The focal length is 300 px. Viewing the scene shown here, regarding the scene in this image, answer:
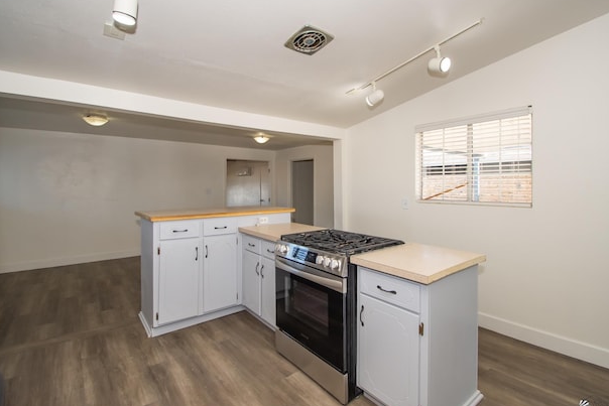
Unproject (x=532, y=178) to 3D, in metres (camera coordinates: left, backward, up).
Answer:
(-1.93, -2.51, 0.21)

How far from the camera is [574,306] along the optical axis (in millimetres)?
2349

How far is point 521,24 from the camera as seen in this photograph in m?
2.14

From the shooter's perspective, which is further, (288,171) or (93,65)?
(288,171)

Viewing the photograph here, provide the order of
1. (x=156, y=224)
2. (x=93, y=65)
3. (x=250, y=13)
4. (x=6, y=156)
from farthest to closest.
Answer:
(x=6, y=156), (x=156, y=224), (x=93, y=65), (x=250, y=13)

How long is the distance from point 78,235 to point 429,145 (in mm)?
5705

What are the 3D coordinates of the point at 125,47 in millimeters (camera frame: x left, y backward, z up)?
(1184, -1936, 1027)

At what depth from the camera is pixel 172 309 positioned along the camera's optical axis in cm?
270

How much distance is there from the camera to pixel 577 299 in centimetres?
233

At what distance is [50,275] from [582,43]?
6691 mm

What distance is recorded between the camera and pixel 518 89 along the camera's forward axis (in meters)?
2.56

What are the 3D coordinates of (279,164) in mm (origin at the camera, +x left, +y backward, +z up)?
(633, -7503, 978)

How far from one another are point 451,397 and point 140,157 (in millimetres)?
5862

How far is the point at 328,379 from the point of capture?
1.91m

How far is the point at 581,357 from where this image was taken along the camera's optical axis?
2.30 m

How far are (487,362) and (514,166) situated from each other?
1.65m

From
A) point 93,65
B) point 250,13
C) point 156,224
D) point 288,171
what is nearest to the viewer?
point 250,13

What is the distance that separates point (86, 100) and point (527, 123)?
3.67 m

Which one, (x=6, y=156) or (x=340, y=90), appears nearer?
(x=340, y=90)

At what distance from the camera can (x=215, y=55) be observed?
215 centimetres

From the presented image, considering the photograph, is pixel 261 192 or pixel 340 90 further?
pixel 261 192

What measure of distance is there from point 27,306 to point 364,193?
411cm

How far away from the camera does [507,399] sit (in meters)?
1.88
